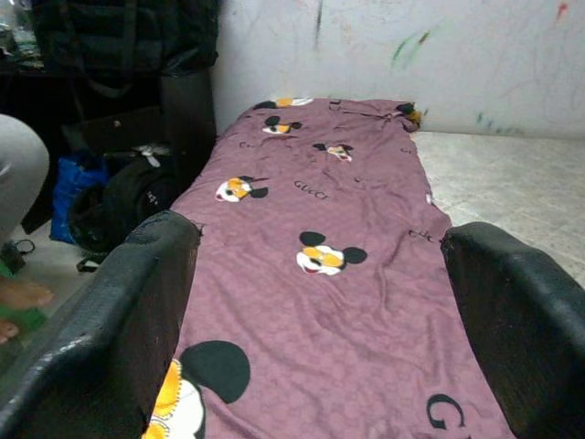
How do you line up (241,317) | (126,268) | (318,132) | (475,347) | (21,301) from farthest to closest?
1. (318,132)
2. (21,301)
3. (241,317)
4. (475,347)
5. (126,268)

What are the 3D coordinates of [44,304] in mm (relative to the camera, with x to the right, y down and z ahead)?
(-670, 238, 1003)

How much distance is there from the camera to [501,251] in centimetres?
7.8

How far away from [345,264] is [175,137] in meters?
0.736

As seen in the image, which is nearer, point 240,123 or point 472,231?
point 472,231

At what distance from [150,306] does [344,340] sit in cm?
50.0

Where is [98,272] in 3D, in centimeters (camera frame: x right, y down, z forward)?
(-3.5, 1.0, 6.7)

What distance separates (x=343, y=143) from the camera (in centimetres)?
113.3

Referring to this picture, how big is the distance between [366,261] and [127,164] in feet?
2.830

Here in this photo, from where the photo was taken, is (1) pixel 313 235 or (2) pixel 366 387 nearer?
(2) pixel 366 387

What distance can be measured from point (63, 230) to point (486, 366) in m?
1.576

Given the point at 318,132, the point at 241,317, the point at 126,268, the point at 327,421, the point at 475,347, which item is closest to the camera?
the point at 126,268

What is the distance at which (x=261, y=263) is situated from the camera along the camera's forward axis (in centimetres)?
68.7

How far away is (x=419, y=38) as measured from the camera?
47.33 inches

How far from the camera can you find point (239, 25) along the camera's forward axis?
1.259 m

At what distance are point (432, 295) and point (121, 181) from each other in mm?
885

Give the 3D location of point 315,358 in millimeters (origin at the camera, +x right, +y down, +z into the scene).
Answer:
(32, 196, 508)

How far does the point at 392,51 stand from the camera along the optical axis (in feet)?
4.040

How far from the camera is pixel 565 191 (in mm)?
951

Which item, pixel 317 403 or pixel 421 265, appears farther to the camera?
pixel 421 265

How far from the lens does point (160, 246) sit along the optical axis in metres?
0.074

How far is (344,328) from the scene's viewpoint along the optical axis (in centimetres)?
55.1

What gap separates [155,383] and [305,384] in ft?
1.460
